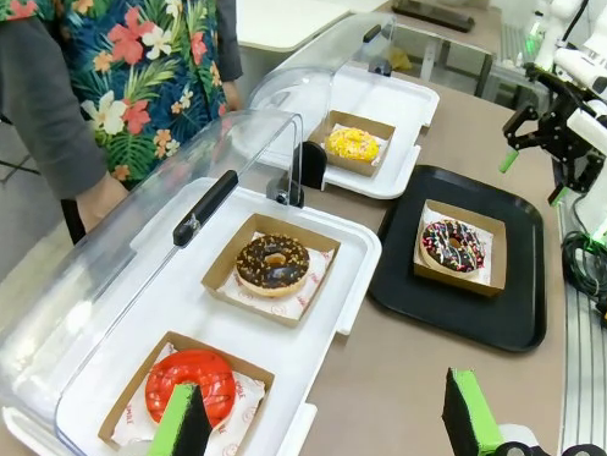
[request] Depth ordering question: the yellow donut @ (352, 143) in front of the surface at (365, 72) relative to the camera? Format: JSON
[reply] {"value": true}
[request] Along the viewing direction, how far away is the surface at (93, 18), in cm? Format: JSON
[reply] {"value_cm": 49.1}
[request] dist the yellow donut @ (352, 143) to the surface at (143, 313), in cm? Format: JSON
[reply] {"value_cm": 44.9}
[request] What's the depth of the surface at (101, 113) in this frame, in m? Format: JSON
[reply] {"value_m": 0.572}
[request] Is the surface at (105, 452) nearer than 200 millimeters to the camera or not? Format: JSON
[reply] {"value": false}
